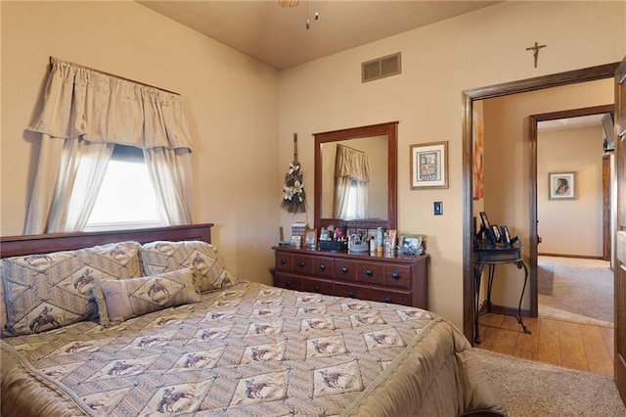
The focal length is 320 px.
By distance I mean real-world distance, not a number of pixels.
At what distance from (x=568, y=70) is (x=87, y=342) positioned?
351 cm

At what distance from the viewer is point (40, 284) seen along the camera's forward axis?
5.45 ft

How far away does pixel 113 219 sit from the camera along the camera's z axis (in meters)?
2.48

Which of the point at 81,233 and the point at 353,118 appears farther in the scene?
the point at 353,118

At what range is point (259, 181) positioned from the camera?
366 cm

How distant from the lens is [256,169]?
3.62 metres

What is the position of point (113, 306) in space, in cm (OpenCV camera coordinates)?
(-109, 54, 173)

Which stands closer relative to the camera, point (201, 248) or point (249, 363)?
point (249, 363)

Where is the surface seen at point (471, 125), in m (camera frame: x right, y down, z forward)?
(1.40, -0.73, 2.79)

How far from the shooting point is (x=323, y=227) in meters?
3.59

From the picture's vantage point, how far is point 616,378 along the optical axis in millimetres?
2174

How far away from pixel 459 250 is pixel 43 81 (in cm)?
336

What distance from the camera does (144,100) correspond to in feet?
8.33

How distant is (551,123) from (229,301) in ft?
24.2

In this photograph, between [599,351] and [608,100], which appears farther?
[608,100]

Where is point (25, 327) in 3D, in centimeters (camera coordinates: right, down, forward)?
(-142, 59, 157)

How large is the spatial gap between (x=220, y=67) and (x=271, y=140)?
0.98m

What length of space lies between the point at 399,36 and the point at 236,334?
3.03 metres

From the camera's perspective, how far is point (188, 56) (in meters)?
2.92

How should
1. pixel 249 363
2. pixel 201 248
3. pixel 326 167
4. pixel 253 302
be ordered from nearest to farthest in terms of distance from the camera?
pixel 249 363 → pixel 253 302 → pixel 201 248 → pixel 326 167

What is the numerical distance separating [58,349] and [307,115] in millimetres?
3095

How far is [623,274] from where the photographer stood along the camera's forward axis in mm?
2033

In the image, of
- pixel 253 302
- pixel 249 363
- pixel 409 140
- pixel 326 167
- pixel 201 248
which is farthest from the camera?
pixel 326 167
